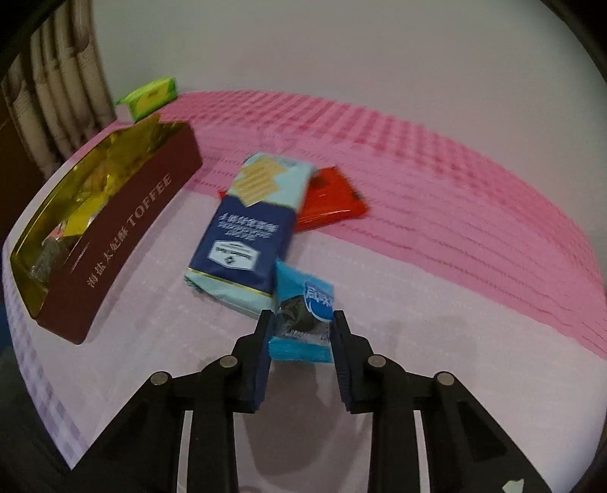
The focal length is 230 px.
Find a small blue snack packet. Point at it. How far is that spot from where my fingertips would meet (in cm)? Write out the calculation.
Where the fingertips would meet: at (304, 321), depth: about 12.9 cm
Small blue snack packet: at (304, 298), depth: about 11.3 cm
Forward = object depth - fingertip depth = 11.3 - 12.9 = -1.6 cm
Right of the fingertips: about 0.0 cm
Down from the fingertips: about -1.6 cm
Total distance = sqrt(forward^2 + right^2 + down^2) = sqrt((-1.6)^2 + 0.0^2 + (-1.6)^2) = 2.3 cm
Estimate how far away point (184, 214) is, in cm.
18.8
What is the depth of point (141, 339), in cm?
12.6
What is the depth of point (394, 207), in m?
0.19
